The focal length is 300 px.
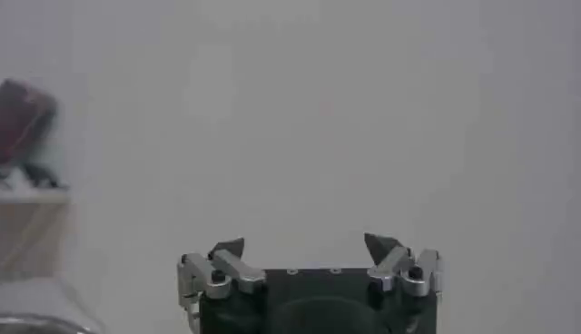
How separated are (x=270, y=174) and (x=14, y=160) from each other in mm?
931

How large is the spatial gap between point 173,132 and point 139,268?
312 millimetres

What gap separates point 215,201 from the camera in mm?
577

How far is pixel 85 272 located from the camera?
2.454 feet

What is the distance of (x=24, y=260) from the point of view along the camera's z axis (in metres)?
0.874

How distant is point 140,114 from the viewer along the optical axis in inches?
28.67

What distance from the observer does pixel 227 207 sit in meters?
0.560

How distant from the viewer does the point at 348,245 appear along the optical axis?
1.450 ft

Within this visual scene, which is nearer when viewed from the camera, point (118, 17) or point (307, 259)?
point (307, 259)

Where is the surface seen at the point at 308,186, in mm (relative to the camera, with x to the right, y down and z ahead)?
(25, 25, 485)

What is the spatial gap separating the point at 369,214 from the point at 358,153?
0.093 m

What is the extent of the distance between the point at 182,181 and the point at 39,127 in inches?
26.83

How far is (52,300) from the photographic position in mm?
722

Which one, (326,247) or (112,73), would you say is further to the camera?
(112,73)

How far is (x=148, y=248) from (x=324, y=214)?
42.6cm

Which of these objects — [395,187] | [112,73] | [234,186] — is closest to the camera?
[395,187]

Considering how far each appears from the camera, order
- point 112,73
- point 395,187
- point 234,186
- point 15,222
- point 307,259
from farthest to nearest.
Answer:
1. point 15,222
2. point 112,73
3. point 234,186
4. point 307,259
5. point 395,187

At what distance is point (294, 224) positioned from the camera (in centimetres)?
48.8

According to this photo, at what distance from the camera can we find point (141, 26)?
2.521ft

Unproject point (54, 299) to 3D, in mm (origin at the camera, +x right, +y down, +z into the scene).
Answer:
(-594, 320, 727)

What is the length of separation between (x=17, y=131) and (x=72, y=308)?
0.590 metres

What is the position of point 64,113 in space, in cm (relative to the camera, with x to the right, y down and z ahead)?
(-69.5, -17.5, 89.2)

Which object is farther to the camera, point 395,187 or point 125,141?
point 125,141
